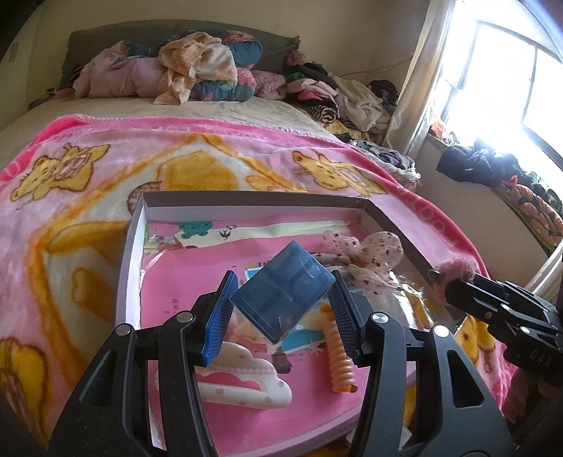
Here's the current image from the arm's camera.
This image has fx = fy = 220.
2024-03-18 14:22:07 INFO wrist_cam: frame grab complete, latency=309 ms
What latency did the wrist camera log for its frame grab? The logged latency was 309 ms.
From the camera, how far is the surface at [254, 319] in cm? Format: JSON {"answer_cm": 8.6}
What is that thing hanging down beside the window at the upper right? It's a pale curtain.
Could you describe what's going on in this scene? A black gripper is reaching over an open box with a pink interior that holds a few small items, including a spotted sheer bow. The box rests on a pink and yellow patterned cloth with cartoon animals. Behind it are piles of clothes and fabric, with a bright window to the right.
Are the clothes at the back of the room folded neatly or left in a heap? They're left in loose, crumpled heaps.
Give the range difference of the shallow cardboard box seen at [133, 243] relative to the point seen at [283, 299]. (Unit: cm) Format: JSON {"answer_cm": 5.6}
